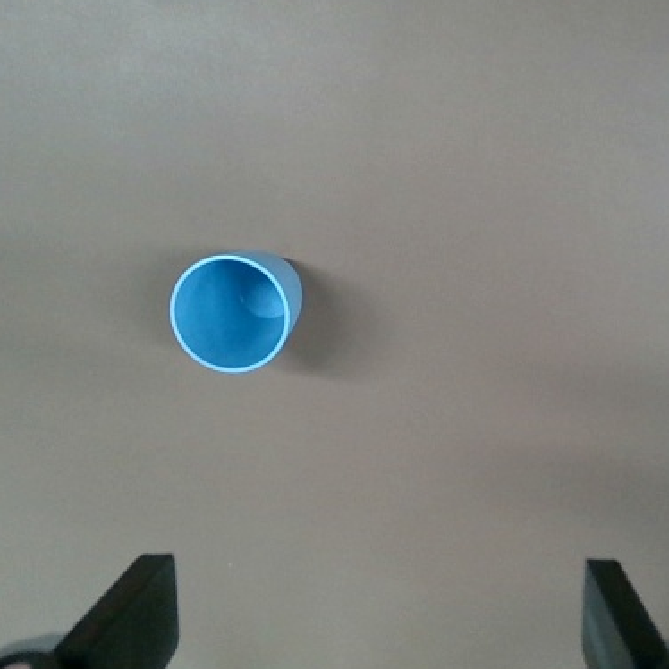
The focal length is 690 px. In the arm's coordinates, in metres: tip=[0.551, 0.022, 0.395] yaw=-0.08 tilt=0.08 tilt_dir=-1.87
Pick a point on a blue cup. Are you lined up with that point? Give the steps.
Blue cup: pixel (235, 303)
Going straight down, the gripper lands at: (421, 303)
Gap right in the image ≈ -0.143 m
Gap up in the image ≈ 0.006 m
Image right, in the arm's axes = (cos(yaw), sin(yaw)) = (cos(-0.08), sin(-0.08)) = (0.997, -0.080)
Image up, in the arm's axes = (-sin(yaw), cos(yaw)) = (0.080, 0.997)
Move = gap right × image right + gap up × image up = -0.143 × (0.997, -0.080) + 0.006 × (0.080, 0.997) = (-0.142, 0.017) m
Target = tip + move = (0.551, 0.022) + (-0.142, 0.017) = (0.409, 0.039) m
Distance to move = √((-0.142)² + 0.017²) = 0.143 m
Lined up (within 0.02 m)? 0.143 ≥ 0.02, so no
